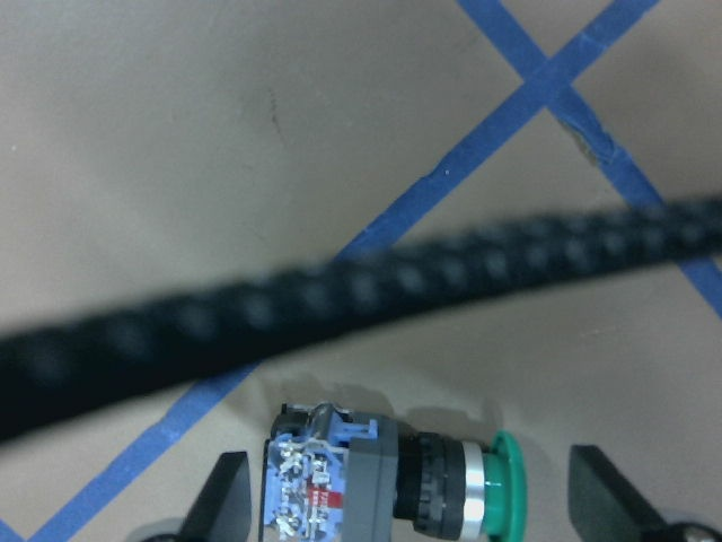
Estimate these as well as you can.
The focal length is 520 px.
Q1. what is distance of the stray green button seen at (384,497) to the camera
I need it in inches.
A1. ~6.1 inches

Q2. Estimate, in the real 3D scene, the distance from the stray green button seen at (384,497) to the spot at pixel (696,508). I need it in inches.
A2. ~4.8 inches

Q3. Estimate depth: the spot at pixel (214,296). I need it in inches.
A3. ~6.9 inches

Q4. What's the spatial distance between the spot at pixel (504,376) and the spot at pixel (687,351)? I need it in inches.
A4. ~2.5 inches

Q5. Range to the spot at pixel (687,351)? I need it in inches.
A5. ~7.1 inches

Q6. Where along the depth axis is the spot at pixel (507,267), counting from the camera? I need it in inches.
A6. ~6.9 inches

